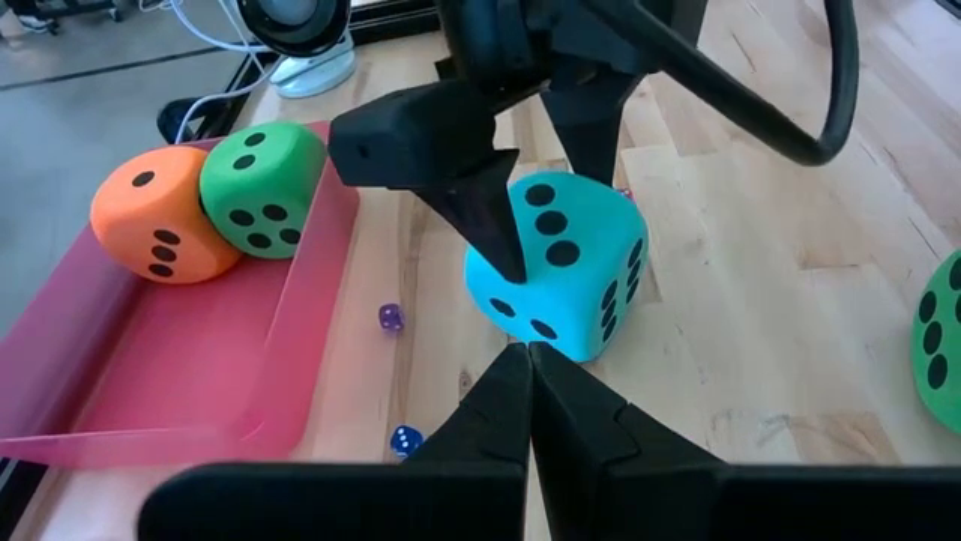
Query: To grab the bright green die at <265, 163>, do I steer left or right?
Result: left
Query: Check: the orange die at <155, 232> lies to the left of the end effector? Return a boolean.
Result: True
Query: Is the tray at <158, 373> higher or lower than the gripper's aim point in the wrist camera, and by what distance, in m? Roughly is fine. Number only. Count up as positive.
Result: -0.13
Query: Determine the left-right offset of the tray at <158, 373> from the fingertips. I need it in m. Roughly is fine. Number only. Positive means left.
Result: 0.24
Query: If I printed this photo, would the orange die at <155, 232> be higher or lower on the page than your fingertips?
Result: Higher
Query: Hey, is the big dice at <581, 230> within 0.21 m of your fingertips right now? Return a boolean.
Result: True
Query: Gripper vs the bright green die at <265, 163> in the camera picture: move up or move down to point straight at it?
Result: up
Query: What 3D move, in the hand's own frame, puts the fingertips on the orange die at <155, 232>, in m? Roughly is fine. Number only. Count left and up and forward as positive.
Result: (0.25, -0.03, 0.24)
